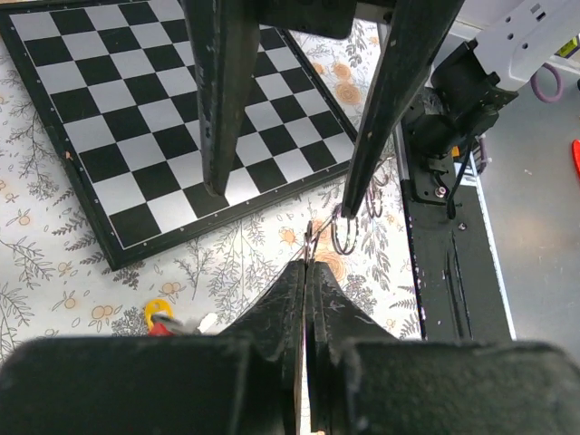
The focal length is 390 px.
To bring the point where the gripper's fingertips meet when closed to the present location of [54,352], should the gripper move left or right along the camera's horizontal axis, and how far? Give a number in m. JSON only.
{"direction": "left", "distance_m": 0.028}

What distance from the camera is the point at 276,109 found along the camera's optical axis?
47.0 cm

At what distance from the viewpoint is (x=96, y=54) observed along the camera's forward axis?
432 mm

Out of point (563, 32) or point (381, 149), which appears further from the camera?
point (563, 32)

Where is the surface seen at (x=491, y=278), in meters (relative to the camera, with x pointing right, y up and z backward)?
(0.257, -0.078, -0.477)

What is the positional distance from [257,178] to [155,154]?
0.346 feet

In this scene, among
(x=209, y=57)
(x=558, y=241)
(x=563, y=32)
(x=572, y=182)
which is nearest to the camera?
(x=209, y=57)

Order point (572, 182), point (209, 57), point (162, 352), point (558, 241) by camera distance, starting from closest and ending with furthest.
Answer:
1. point (162, 352)
2. point (209, 57)
3. point (558, 241)
4. point (572, 182)

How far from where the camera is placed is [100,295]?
1.162 feet

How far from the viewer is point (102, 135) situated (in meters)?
0.396

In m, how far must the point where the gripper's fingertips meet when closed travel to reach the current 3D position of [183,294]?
0.255

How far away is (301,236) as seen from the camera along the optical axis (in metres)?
0.433

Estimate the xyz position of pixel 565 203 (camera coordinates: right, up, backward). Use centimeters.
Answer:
(43.2, 2.2, -58.0)

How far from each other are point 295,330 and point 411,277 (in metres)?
0.398

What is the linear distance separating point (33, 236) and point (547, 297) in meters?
0.591

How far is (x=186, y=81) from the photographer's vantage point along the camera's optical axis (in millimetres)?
451

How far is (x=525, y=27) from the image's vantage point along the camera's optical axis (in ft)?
1.199

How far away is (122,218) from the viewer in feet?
1.204

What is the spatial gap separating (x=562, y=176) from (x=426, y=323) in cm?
38.8

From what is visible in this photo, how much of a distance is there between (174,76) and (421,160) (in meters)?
0.327

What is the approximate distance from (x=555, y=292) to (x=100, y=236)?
0.552m

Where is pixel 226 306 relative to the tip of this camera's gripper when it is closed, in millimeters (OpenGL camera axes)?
(-69, -66, -231)

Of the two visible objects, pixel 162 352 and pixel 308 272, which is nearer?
pixel 162 352

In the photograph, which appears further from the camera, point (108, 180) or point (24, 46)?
point (24, 46)

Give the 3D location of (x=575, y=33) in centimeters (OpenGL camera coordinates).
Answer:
(27.3, 17.6, -35.4)

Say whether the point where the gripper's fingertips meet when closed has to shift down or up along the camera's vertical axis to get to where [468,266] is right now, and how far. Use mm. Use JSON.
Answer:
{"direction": "down", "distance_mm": 42}

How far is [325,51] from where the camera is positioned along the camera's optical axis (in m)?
0.567
